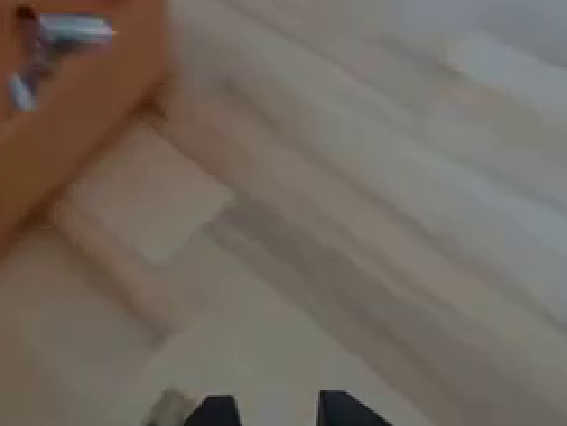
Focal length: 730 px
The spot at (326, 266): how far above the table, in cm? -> It's 0.0 cm up.
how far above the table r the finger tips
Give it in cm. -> The tips are 11.6 cm up.
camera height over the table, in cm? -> It's 22.0 cm up.
